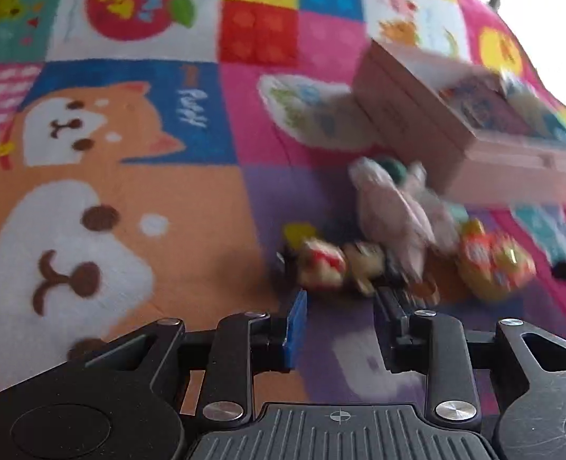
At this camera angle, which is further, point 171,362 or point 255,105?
point 255,105

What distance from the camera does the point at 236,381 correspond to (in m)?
0.075

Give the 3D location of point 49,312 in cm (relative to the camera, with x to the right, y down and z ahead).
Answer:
(-11.3, 4.1, 16.3)

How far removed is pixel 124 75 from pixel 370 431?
38.0 cm

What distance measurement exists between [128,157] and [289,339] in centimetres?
20.3

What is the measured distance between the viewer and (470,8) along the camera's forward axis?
56.0 cm

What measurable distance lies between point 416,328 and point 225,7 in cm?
44.1

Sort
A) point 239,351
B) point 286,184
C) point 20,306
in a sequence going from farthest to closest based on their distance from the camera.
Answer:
point 286,184 → point 20,306 → point 239,351

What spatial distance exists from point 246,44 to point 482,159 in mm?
302

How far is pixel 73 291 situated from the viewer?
0.175m

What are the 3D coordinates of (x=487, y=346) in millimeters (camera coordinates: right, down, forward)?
(51, 31, 88)

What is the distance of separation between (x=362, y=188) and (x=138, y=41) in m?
0.313

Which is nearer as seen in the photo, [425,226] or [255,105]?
[425,226]

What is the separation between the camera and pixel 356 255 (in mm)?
205

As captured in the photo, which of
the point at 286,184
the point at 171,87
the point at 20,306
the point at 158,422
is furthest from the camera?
the point at 171,87

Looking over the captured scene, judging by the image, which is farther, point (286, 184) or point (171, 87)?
point (171, 87)

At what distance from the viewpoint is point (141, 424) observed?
0.194ft

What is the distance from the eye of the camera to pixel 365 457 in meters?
0.052

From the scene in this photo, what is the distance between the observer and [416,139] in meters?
0.306

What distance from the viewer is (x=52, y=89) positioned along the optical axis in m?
0.312

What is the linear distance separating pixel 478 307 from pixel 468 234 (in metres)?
0.049

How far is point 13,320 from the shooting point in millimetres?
154

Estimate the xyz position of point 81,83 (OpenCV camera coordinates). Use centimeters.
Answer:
(-19.7, -13.3, 32.3)
